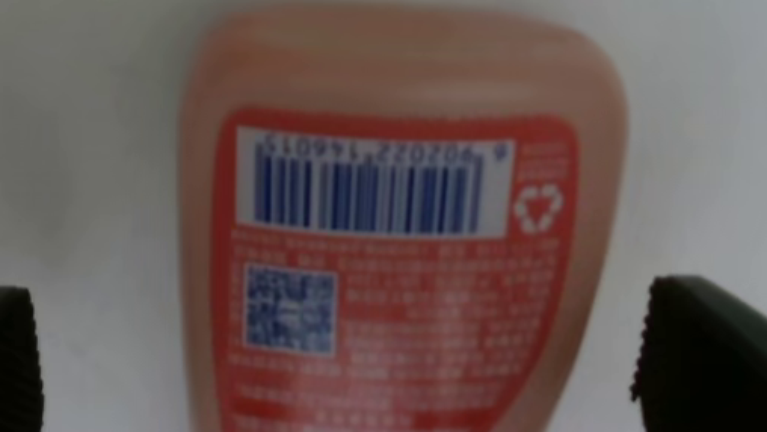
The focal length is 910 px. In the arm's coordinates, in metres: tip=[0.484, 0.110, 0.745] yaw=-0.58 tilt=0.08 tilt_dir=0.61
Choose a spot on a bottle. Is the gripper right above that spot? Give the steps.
Bottle: at (402, 221)
Going straight down, the gripper lands at: (336, 313)
Gap right in the image ≈ 0.007 m
Gap up in the image ≈ 0.022 m
Image right, in the arm's axes = (cos(yaw), sin(yaw)) = (cos(-0.58), sin(-0.58)) = (0.836, -0.548)
Image up, in the arm's axes = (-sin(yaw), cos(yaw)) = (0.548, 0.836)
Move = gap right × image right + gap up × image up = 0.007 × (0.836, -0.548) + 0.022 × (0.548, 0.836) = (0.018, 0.015) m
Target = tip + move = (0.484, 0.110) + (0.018, 0.015) = (0.502, 0.125) m
Distance to move = √(0.018² + 0.015²) = 0.023 m
Lined up (within 0.02 m)? 0.023 ≥ 0.02, so no
